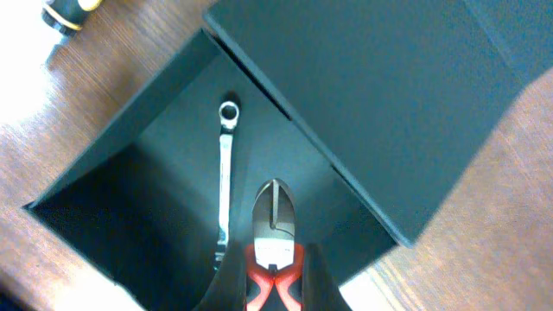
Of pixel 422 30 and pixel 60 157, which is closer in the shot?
pixel 422 30

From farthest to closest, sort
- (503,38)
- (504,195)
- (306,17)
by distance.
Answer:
1. (504,195)
2. (503,38)
3. (306,17)

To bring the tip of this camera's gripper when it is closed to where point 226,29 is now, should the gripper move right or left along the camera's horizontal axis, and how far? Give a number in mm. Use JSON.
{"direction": "left", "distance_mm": 27}

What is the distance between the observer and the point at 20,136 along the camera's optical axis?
0.266 metres

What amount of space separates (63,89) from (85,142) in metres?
0.051

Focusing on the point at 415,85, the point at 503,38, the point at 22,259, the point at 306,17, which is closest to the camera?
the point at 306,17

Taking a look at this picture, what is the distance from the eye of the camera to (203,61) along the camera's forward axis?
0.225m

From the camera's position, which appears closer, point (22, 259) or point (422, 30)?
point (422, 30)

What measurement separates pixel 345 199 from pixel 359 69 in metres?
0.130

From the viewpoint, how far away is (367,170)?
0.603ft

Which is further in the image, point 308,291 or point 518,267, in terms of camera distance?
point 518,267

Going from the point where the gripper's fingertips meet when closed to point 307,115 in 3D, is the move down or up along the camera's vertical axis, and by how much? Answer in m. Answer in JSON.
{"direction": "up", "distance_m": 0.059}

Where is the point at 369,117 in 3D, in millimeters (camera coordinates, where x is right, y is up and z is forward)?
(64, 25, 188)

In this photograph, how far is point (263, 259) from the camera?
82 mm

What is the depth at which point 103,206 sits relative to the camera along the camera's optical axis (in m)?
0.247

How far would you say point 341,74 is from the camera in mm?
184

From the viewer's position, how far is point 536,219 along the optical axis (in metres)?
0.271

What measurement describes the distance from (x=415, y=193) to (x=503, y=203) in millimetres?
146

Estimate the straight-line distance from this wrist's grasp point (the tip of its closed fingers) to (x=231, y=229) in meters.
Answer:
0.195

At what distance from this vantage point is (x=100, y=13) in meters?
0.239

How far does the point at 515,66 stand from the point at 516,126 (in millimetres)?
54

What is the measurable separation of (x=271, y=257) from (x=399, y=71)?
17.4 centimetres

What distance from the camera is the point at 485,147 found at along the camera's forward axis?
0.842 ft

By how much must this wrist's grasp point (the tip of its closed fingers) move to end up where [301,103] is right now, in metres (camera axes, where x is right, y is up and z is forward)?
(0.017, 0.066, 0.078)

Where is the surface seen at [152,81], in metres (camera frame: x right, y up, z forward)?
(-0.075, 0.045, 0.172)

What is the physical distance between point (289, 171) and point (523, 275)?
0.872 feet

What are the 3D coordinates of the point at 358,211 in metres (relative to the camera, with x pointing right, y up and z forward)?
(0.080, -0.054, 0.268)
